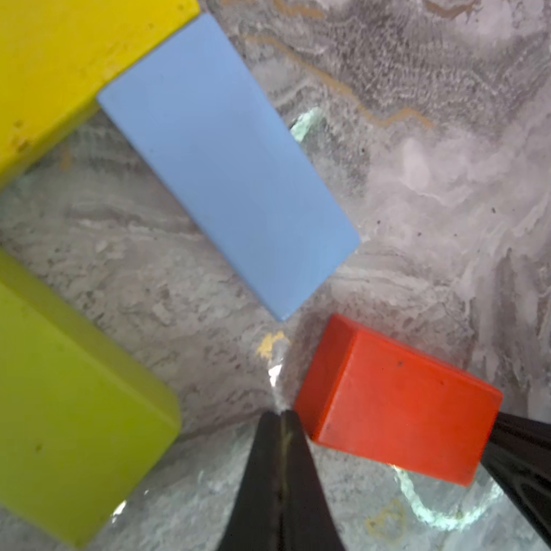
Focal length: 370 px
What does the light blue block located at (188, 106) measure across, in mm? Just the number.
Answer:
28
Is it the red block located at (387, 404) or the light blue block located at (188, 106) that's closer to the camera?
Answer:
light blue block
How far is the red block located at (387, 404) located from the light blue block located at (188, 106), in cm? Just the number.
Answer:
8.6
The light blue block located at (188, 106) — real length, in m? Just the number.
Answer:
0.059
